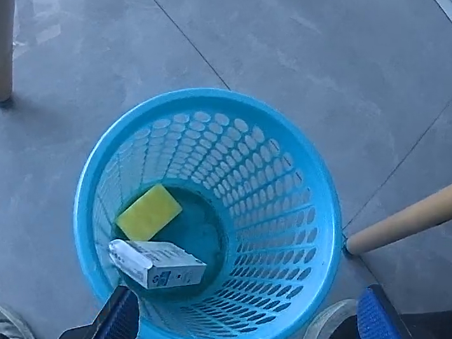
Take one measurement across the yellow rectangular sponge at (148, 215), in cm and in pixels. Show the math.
Real span ≈ 5.7 cm
Opposite edges: (135, 200), (161, 230)
Span in the image = sqrt((161 - 135)^2 + (230 - 200)^2) = 40 px
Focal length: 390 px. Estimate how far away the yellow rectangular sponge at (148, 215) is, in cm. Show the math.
Distance = focal length * real span / span in the image = 390 * 5.7 / 40 = 55.6 cm
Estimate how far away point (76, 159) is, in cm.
54.9
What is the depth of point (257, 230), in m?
0.54
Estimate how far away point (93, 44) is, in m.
0.59
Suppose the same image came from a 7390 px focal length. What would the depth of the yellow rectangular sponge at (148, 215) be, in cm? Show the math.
Distance = focal length * real span / span in the image = 7390 * 5.7 / 40 = 1053.1 cm
